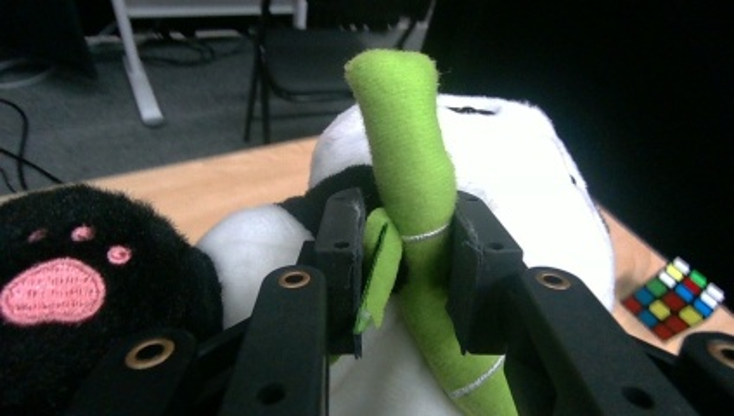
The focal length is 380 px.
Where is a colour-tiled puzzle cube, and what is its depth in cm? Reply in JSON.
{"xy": [679, 299], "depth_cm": 38.0}
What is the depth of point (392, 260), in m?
0.086
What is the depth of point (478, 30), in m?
1.402
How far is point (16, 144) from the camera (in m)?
1.260
